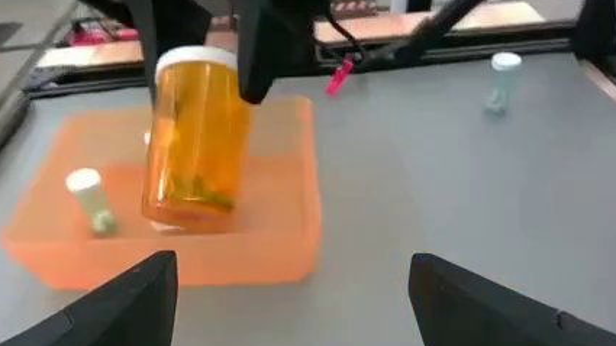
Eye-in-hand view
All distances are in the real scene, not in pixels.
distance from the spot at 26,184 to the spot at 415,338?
Approximately 418 millimeters.

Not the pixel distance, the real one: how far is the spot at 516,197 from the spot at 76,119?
I get 429 millimeters.

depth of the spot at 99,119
Around 462 millimeters.

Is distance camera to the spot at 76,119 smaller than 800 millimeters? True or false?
true

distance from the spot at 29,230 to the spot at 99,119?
It's about 142 millimeters.

